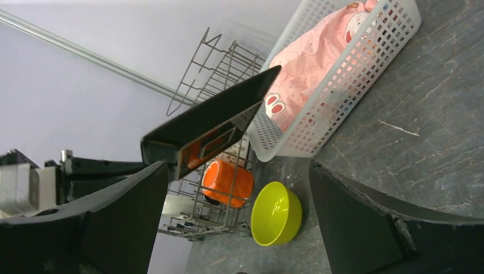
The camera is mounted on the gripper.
How about the orange mug, does it exceed 5 centimeters across?

Yes.

which of the thin white scratch seen at 415,134 and the orange mug does the camera see from farther away

That would be the orange mug.

